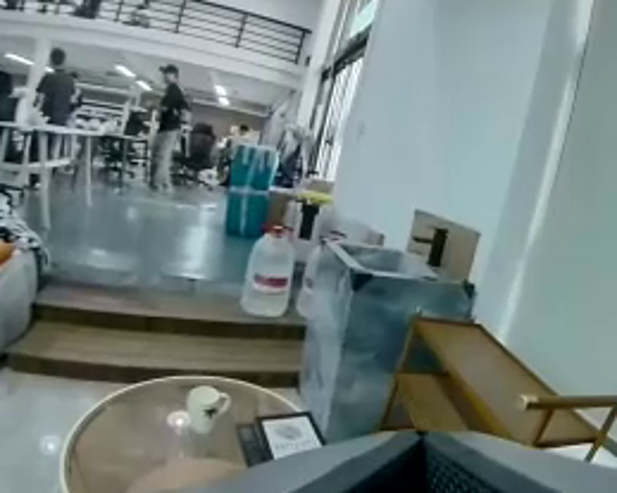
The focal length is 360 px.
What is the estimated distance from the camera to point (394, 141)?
2.339m

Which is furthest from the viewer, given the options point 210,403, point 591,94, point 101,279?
point 101,279

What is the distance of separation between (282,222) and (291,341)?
185.0cm

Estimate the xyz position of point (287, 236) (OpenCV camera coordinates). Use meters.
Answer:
(-0.127, -0.056, 2.150)

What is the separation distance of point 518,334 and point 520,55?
1198 millimetres

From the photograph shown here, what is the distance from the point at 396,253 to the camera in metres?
1.692

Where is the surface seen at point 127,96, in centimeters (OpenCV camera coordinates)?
(-357.1, -282.5, 668.7)

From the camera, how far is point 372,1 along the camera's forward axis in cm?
469.6

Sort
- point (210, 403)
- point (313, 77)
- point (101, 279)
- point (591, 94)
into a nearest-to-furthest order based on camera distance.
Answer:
point (210, 403) < point (591, 94) < point (101, 279) < point (313, 77)

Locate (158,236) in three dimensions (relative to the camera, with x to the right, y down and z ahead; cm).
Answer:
(-126.2, -8.1, 306.6)

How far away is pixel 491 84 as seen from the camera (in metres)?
1.371

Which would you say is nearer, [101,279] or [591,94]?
[591,94]

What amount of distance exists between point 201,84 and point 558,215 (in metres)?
7.625

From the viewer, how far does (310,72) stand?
6.325 m

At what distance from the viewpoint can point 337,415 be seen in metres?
1.295

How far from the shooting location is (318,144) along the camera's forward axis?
5770 millimetres

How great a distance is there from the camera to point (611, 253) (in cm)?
93.6

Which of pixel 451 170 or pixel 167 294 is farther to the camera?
pixel 167 294

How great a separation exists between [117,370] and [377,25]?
336.7 cm

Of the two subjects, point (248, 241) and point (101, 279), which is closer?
point (101, 279)

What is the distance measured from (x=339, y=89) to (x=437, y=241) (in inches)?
170.14

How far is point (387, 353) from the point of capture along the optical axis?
1.273m

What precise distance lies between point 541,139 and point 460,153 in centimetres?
42.4
